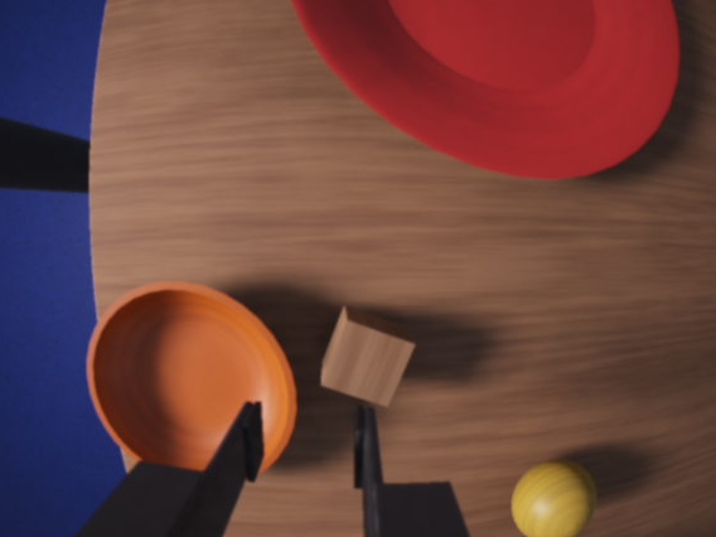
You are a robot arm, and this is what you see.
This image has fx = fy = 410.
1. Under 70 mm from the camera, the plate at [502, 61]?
No
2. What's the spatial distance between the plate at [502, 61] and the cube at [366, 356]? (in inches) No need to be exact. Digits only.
5
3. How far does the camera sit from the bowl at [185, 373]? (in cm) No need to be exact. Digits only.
16
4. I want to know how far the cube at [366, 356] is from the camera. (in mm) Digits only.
144
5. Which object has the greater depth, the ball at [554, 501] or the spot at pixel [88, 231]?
spot at pixel [88, 231]
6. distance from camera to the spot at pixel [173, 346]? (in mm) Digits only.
162
